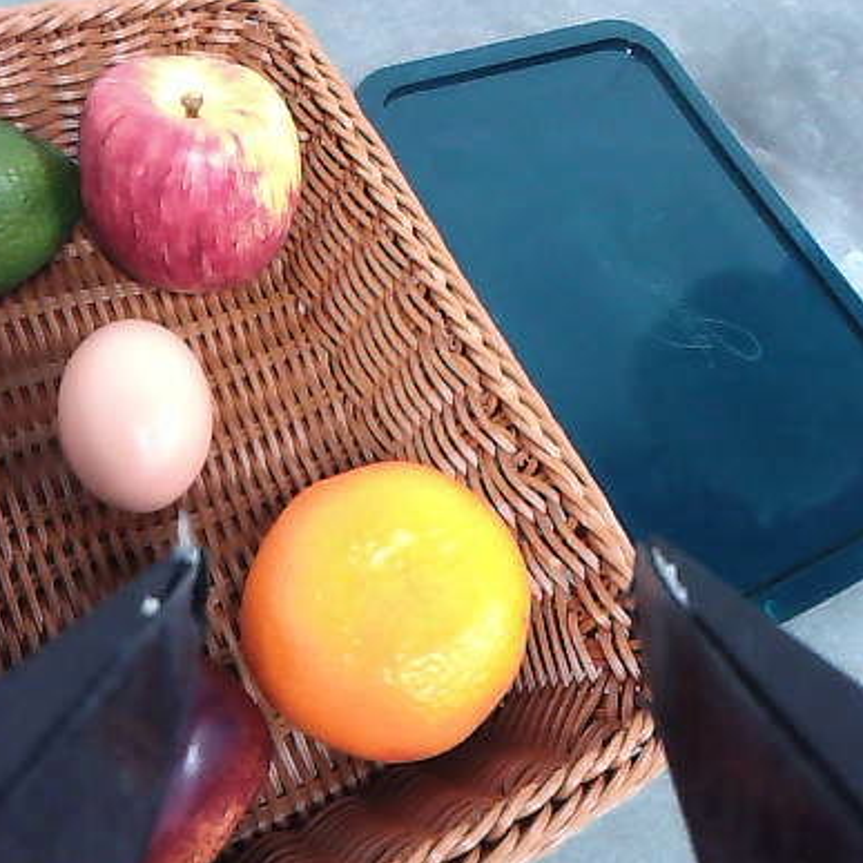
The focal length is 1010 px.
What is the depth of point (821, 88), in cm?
50.9
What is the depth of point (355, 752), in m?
0.259
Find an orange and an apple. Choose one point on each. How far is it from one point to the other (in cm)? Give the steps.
Orange: pixel (384, 612), depth ≈ 25.2 cm
Apple: pixel (190, 168), depth ≈ 30.3 cm
Difference in the image plane ≈ 13.3 cm
Depth difference = 30.3 - 25.2 = 5.1 cm
Straight-line distance = √(difference in the image plane² + depth difference²) = √(13.3² + 5.1²) = 14.2 cm
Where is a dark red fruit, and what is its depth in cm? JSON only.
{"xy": [217, 768], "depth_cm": 23.0}
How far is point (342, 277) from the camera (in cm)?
34.8
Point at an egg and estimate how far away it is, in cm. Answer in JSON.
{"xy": [137, 415], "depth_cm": 28.7}
